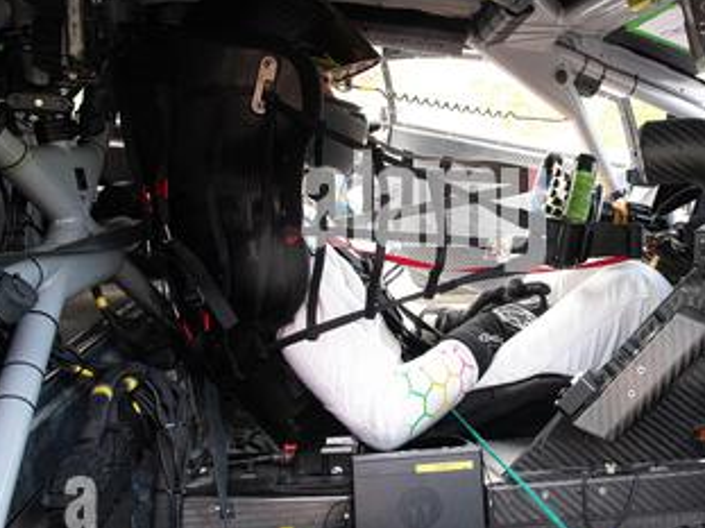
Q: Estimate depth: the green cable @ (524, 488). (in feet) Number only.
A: 5.8
